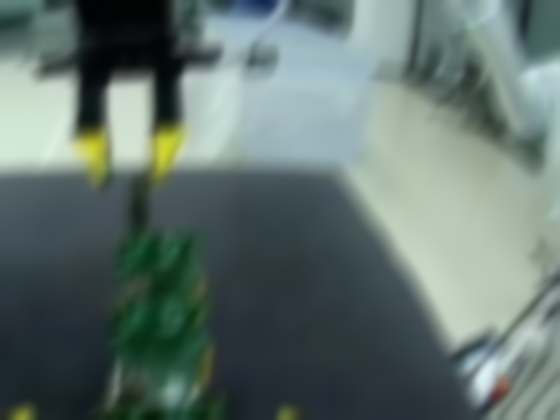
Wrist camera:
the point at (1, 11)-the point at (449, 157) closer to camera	the point at (449, 157)
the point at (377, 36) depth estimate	16.9 ft
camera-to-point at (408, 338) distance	1.6 ft
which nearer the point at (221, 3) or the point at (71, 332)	the point at (71, 332)
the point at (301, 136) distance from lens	8.4 ft
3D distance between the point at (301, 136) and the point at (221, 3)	10.0 ft
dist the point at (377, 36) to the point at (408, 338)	17.6 ft
